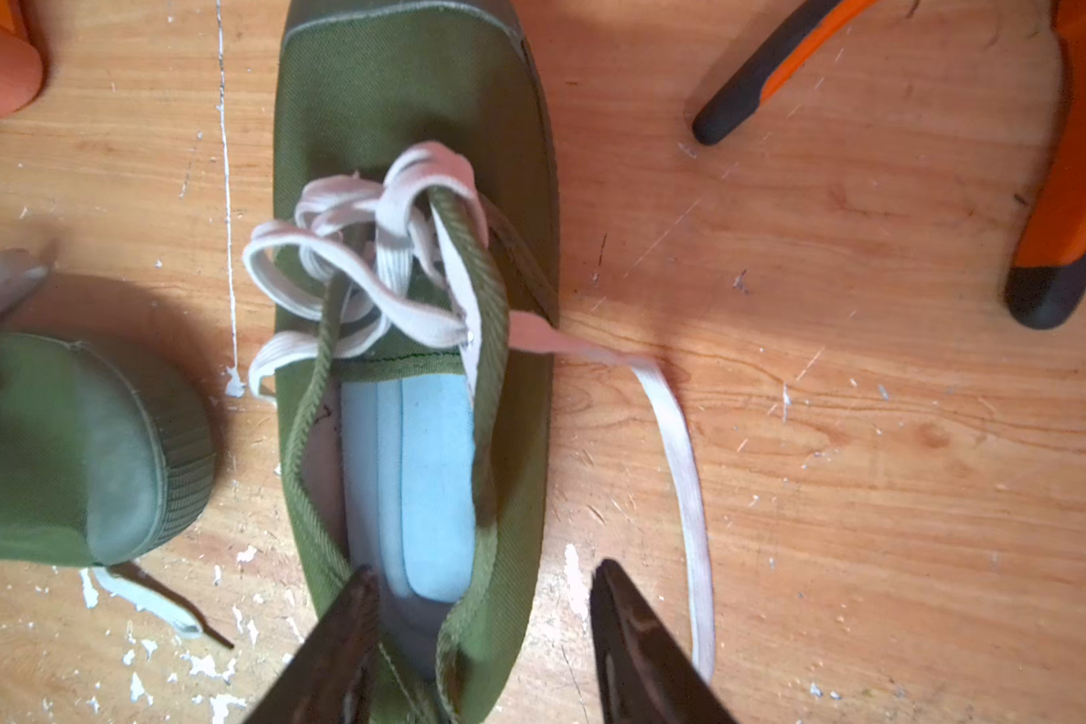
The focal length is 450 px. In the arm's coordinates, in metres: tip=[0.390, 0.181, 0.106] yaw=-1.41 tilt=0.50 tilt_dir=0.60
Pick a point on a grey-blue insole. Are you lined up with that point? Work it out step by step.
Grey-blue insole: pixel (406, 419)
Going straight down, the gripper lands at: (530, 492)
Error right in the picture ~ -0.049 m
Error up in the picture ~ 0.017 m
Picture right, in the arm's axes = (cos(yaw), sin(yaw)) = (cos(-1.41), sin(-1.41)) = (0.160, -0.987)
Picture up, in the arm's axes = (-sin(yaw), cos(yaw)) = (0.987, 0.160)
Move = error right * picture right + error up * picture up = -0.049 * (0.160, -0.987) + 0.017 * (0.987, 0.160) = (0.009, 0.051) m
New position = tip + move = (0.390, 0.181) + (0.009, 0.051) = (0.399, 0.232) m
Length of the move = sqrt(0.009**2 + 0.051**2) = 0.052 m
Lined up (within 0.02 m)? 0.052 >= 0.02, so no
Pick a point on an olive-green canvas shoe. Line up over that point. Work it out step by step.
Olive-green canvas shoe: pixel (35, 447)
Going straight down, the gripper lands at: (530, 492)
Error right in the picture ~ -0.206 m
Error up in the picture ~ 0.001 m
Picture right, in the arm's axes = (cos(yaw), sin(yaw)) = (cos(-1.41), sin(-1.41)) = (0.160, -0.987)
Picture up, in the arm's axes = (-sin(yaw), cos(yaw)) = (0.987, 0.160)
Move = error right * picture right + error up * picture up = -0.206 * (0.160, -0.987) + 0.001 * (0.987, 0.160) = (-0.032, 0.203) m
New position = tip + move = (0.390, 0.181) + (-0.032, 0.203) = (0.358, 0.384) m
Length of the move = sqrt((-0.032)**2 + 0.203**2) = 0.206 m
Lined up before the move (within 0.02 m)? 0.206 >= 0.02, so no
